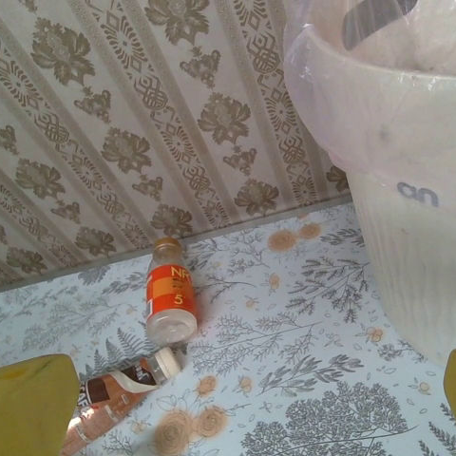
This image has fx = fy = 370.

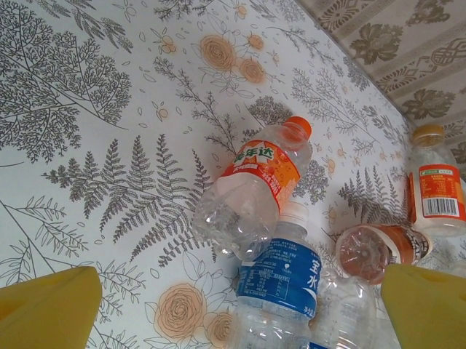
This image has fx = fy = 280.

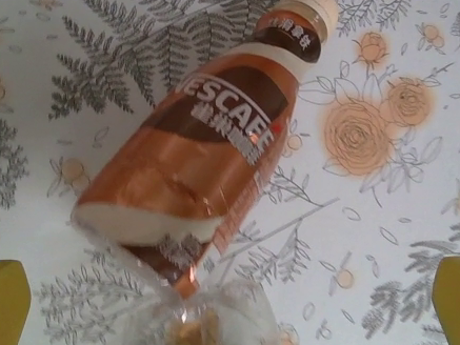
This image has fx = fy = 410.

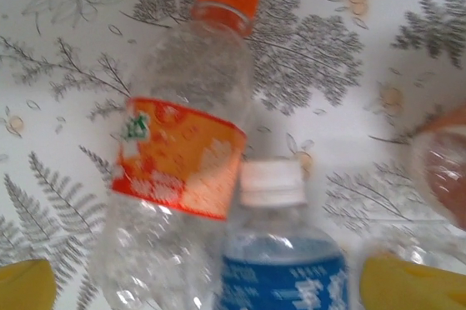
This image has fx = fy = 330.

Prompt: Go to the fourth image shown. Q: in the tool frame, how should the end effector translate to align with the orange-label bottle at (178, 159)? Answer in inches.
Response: left by 0.4in; up by 0.5in

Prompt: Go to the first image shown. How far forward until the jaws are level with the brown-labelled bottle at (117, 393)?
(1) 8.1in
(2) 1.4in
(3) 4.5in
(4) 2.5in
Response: 1

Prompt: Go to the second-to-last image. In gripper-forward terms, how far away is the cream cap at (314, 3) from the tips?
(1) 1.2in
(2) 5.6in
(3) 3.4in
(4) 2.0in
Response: 2

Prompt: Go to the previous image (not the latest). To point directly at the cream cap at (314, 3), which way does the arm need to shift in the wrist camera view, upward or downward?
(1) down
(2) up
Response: 2

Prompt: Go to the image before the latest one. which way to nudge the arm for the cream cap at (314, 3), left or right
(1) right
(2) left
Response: 1

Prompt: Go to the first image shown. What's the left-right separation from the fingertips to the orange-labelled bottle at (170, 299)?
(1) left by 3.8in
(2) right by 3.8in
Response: 1

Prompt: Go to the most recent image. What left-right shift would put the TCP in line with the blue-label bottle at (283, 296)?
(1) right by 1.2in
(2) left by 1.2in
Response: 1

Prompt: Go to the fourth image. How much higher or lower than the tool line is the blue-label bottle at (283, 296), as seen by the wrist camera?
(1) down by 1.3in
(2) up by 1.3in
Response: 1

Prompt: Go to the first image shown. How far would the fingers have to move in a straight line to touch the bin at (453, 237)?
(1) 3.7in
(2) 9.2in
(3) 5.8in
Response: 3

